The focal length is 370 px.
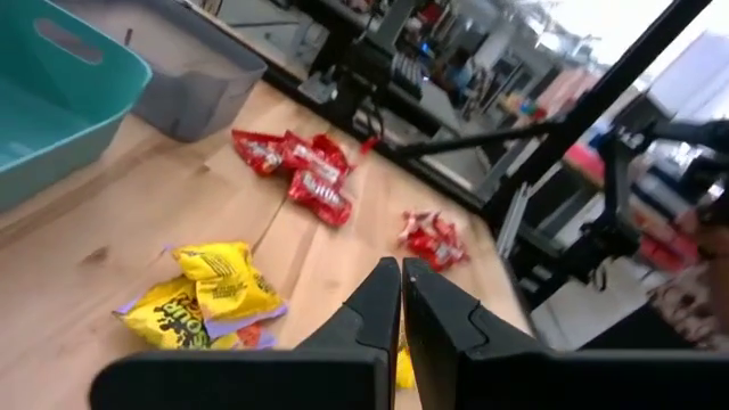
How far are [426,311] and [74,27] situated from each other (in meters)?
0.348

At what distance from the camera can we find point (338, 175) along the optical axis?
47.1 centimetres

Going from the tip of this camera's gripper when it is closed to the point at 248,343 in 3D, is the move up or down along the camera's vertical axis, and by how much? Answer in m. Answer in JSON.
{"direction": "down", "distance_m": 0.069}

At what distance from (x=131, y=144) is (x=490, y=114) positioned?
3.862 metres

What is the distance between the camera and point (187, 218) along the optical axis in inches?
11.82

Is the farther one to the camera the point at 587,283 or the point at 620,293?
the point at 620,293

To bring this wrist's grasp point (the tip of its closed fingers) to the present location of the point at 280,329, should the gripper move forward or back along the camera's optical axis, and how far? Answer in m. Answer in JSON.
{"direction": "forward", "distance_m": 0.161}

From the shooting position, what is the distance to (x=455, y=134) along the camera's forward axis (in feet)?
3.288

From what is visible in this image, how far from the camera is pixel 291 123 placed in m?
0.568

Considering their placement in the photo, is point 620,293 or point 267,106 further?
point 620,293

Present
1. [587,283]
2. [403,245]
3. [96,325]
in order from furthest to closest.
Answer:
1. [587,283]
2. [403,245]
3. [96,325]

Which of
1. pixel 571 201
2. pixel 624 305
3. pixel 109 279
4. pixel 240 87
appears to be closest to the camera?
pixel 109 279

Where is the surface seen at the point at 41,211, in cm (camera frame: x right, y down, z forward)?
(-20.9, 0.2, 23.4)

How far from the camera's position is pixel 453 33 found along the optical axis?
388.6 cm

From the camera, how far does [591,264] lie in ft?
2.523

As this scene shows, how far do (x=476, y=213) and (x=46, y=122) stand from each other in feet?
2.144

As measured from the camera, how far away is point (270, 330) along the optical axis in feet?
0.866

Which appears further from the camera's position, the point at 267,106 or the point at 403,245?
the point at 267,106

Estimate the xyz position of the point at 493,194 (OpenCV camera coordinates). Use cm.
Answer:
(25.0, -2.9, 73.3)

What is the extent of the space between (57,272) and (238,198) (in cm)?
16.2

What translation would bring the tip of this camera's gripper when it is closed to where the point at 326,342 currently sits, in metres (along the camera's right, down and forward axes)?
(-0.017, 0.003, -0.050)

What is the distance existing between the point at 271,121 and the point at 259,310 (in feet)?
1.126

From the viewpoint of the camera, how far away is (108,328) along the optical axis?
0.671ft

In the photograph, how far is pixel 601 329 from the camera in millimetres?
2605

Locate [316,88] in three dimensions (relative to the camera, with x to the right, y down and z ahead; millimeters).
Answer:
(-98, -227, 697)

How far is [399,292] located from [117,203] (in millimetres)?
271

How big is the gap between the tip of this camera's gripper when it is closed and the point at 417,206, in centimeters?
49.7
